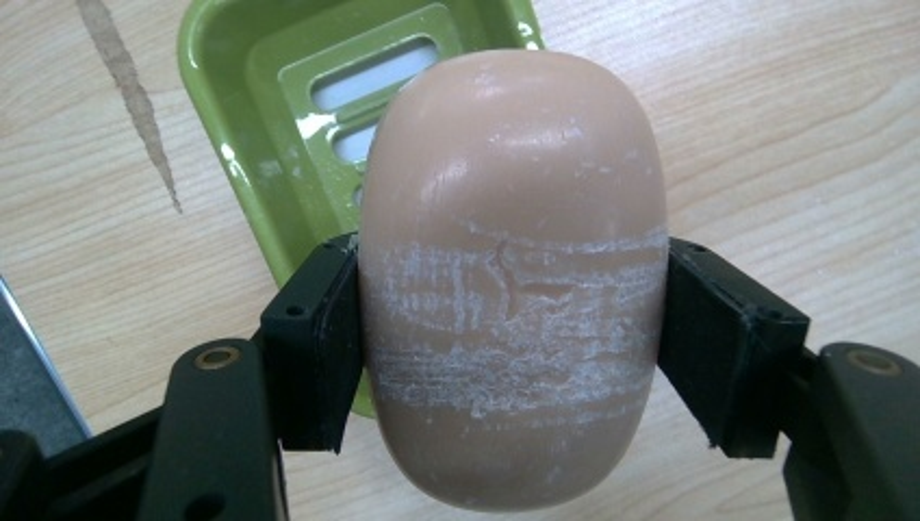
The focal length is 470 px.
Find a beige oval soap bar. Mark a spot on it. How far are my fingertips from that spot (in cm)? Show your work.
Where the fingertips would meet: pixel (502, 287), depth ~ 11.2 cm
Beige oval soap bar: pixel (513, 257), depth ~ 6.9 cm
Ahead = object depth - fingertip depth = 6.9 - 11.2 = -4.3 cm
Right of the fingertips ~ -0.3 cm
Down from the fingertips ~ -0.7 cm
Straight-line distance = sqrt(ahead**2 + right**2 + down**2) = sqrt((-4.3)**2 + (-0.3)**2 + (-0.7)**2) = 4.4 cm
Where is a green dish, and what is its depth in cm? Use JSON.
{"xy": [278, 57], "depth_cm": 14.7}
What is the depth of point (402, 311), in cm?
7.4
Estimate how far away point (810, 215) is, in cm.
16.5
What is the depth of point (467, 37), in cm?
15.0
